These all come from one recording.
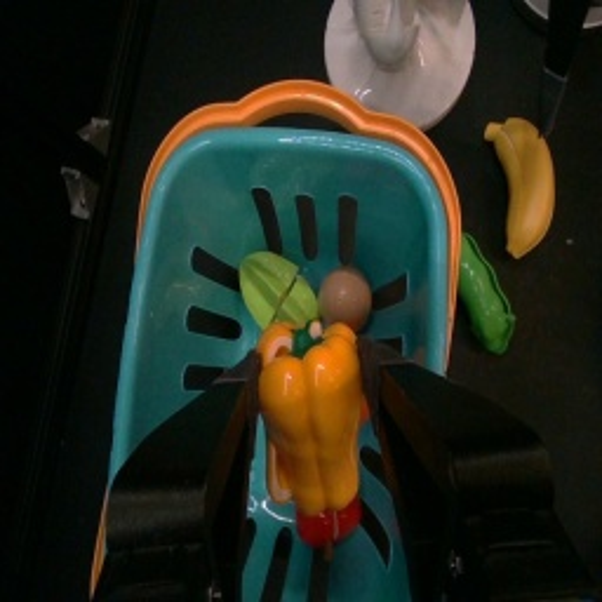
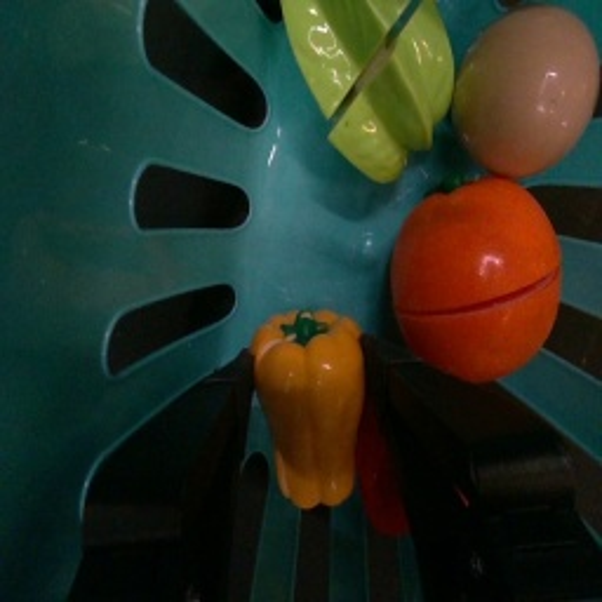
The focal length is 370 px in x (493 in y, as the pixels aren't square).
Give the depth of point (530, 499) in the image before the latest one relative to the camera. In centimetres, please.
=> Approx. 7.2 centimetres
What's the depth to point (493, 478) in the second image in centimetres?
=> Approx. 7.1 centimetres
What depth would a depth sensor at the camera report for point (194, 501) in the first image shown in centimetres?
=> Approx. 7.0 centimetres
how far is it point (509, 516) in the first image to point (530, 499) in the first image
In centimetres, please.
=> Approx. 0.5 centimetres
